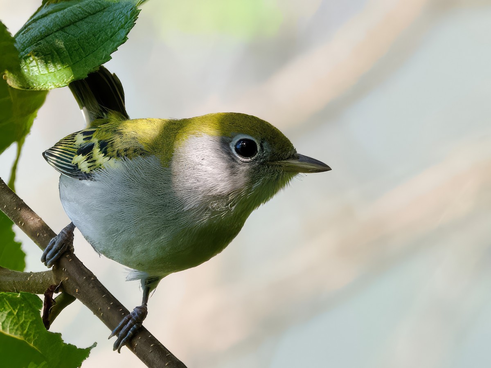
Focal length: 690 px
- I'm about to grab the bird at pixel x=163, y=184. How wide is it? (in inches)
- About 1.9in, judging by the image.
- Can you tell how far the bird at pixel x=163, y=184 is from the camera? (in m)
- The bird at pixel x=163, y=184 sits about 0.131m away.
